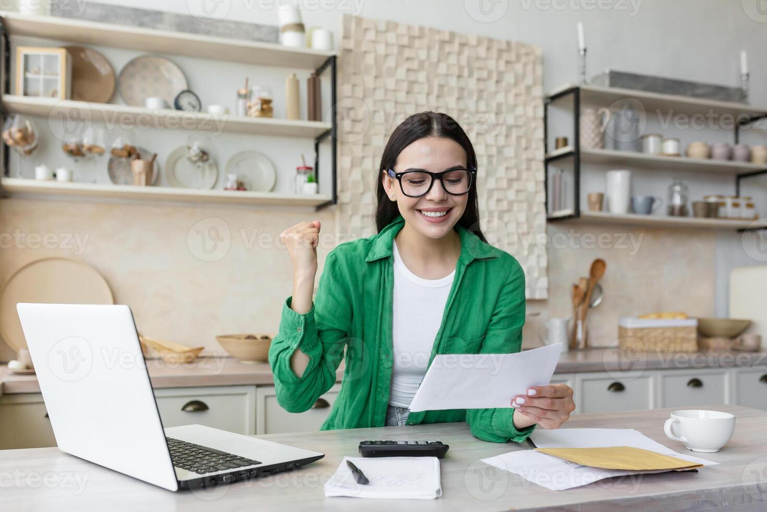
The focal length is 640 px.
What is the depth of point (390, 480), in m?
0.981
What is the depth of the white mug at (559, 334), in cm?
320.5
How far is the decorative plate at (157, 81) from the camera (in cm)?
279.5
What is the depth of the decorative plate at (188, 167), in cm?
283.8
